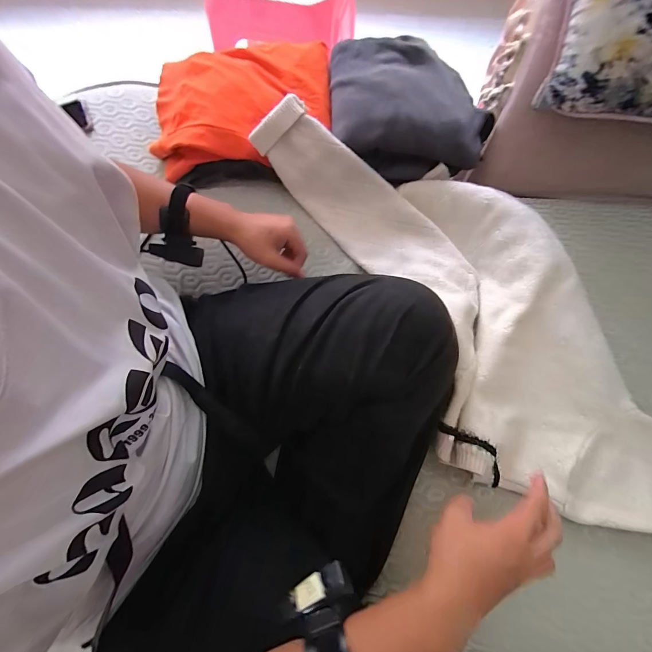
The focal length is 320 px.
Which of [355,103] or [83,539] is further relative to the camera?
[355,103]

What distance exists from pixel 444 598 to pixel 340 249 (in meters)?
0.472

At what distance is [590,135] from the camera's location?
543 mm

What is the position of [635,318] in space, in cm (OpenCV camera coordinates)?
(51.7, -1.2, 54.0)

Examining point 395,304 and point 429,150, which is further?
point 429,150

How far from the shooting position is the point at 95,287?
0.225 meters

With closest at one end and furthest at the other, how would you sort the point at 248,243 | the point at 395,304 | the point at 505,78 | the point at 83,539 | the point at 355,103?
the point at 83,539
the point at 395,304
the point at 248,243
the point at 355,103
the point at 505,78

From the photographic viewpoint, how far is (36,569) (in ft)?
0.566

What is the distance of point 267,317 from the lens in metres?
0.394

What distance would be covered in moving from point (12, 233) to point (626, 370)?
0.752 m

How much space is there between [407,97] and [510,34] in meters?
0.271

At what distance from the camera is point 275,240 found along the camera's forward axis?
0.443 metres

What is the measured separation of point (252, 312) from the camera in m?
0.404

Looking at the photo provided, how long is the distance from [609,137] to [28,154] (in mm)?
762

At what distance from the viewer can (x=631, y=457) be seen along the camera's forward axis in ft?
1.478

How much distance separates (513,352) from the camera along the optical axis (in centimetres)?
47.1

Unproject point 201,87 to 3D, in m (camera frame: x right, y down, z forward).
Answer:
(-0.209, -0.402, 0.544)

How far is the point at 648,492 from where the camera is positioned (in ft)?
1.431

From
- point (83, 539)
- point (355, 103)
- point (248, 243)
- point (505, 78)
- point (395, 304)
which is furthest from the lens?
point (505, 78)

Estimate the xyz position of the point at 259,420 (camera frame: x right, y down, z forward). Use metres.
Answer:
(-0.084, 0.119, 0.404)

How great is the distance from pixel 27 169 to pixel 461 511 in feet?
1.417

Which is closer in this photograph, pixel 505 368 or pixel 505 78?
pixel 505 368

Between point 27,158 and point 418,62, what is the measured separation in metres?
0.610
